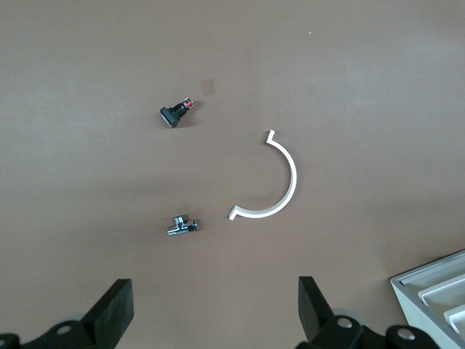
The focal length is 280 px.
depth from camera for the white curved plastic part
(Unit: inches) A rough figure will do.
22 in

